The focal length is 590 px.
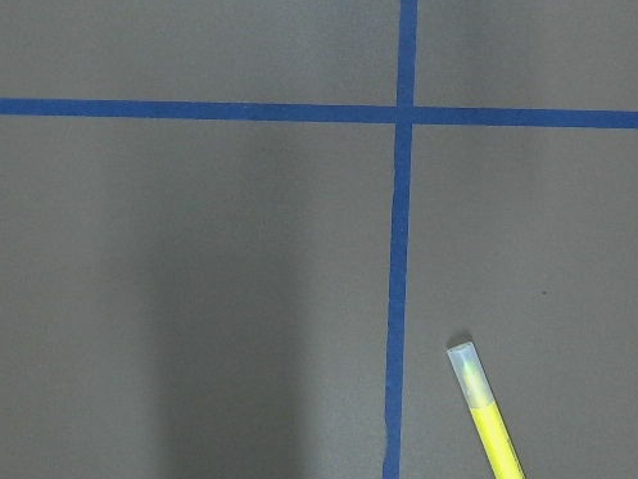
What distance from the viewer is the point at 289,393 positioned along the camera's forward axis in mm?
356

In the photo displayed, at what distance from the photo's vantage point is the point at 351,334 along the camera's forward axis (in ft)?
1.157

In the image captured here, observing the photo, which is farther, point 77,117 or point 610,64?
point 77,117

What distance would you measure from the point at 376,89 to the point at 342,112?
0.024 metres

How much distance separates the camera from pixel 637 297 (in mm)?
339

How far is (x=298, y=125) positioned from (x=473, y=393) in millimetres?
188

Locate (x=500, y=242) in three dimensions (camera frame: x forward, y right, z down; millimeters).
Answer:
(345, 107, 2)

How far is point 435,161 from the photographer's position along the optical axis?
34.8cm

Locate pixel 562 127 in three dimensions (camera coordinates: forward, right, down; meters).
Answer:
(0.342, 0.142, -0.065)

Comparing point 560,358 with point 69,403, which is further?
point 69,403

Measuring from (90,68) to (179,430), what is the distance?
8.89 inches

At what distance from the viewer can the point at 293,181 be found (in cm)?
35.5

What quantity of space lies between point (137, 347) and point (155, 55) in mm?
176

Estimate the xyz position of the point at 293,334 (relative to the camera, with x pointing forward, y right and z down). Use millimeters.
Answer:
(356, -15, 57)

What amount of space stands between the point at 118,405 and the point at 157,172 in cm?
14.4

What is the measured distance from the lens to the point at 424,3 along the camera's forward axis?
0.347 m

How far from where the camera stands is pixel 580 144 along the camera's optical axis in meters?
0.341

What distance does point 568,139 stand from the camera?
341mm

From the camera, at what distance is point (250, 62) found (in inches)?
14.01

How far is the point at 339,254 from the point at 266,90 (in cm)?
10.7
